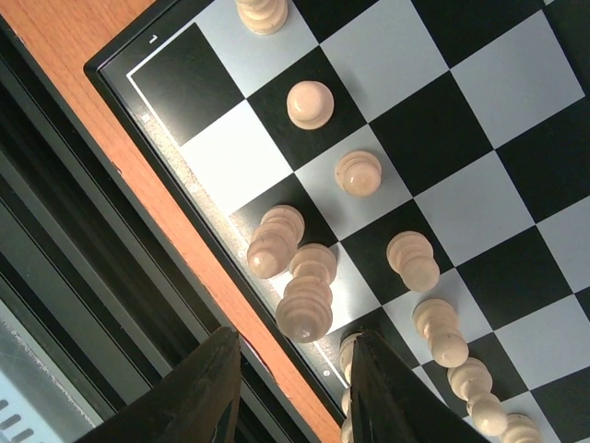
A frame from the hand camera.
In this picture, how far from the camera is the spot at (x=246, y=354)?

19.9 cm

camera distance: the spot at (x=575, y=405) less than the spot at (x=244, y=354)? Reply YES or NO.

YES

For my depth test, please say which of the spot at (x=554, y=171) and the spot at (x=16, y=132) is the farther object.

The spot at (x=16, y=132)

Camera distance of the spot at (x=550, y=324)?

13.8 cm

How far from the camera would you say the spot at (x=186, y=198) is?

14.2 cm

